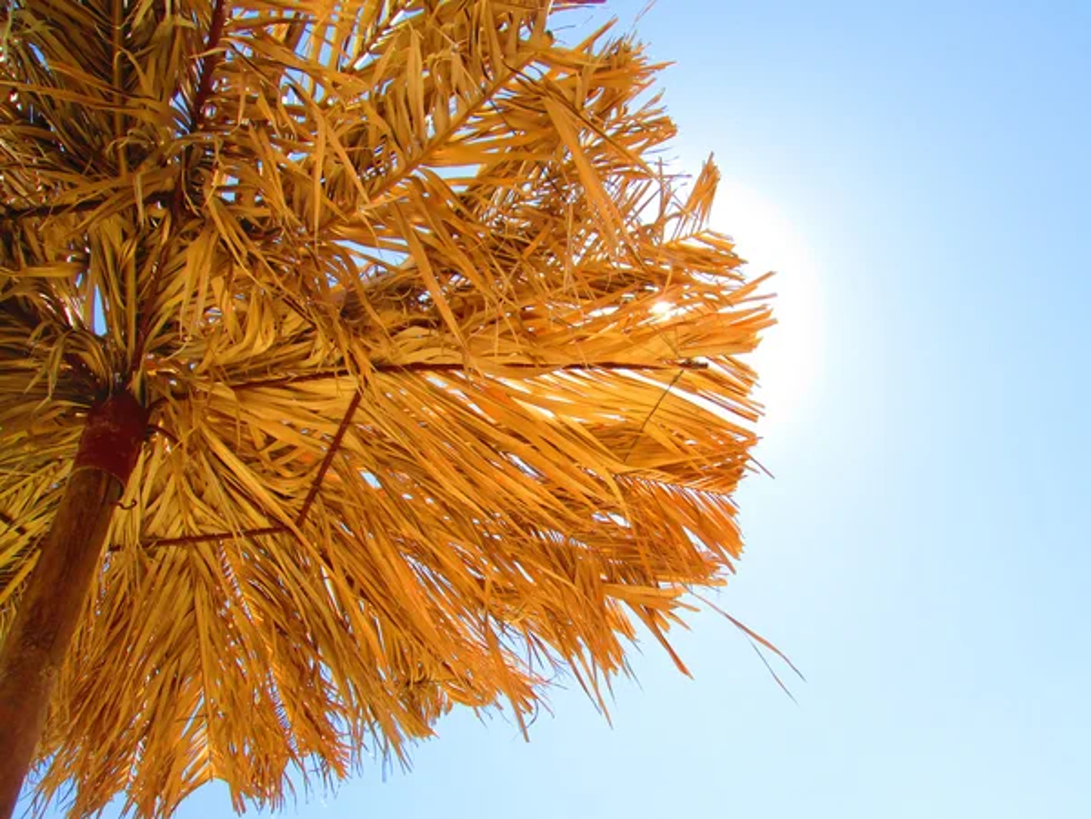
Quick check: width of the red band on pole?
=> About 0.3 feet.
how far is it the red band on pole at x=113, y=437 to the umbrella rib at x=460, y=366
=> About 2.0 feet.
